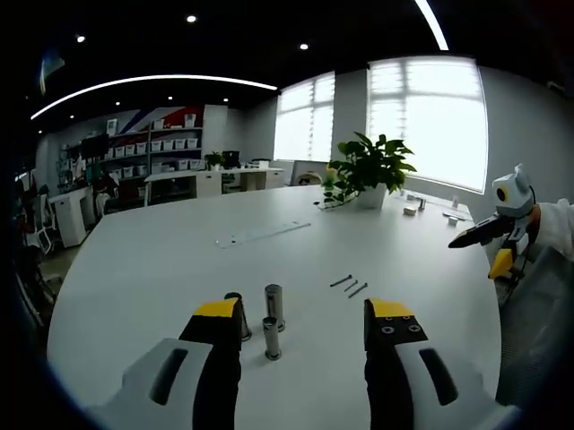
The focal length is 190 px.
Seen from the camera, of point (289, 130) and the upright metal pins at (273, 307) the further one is point (289, 130).
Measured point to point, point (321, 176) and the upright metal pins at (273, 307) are 2.12 m apart.
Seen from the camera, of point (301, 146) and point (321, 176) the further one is point (301, 146).
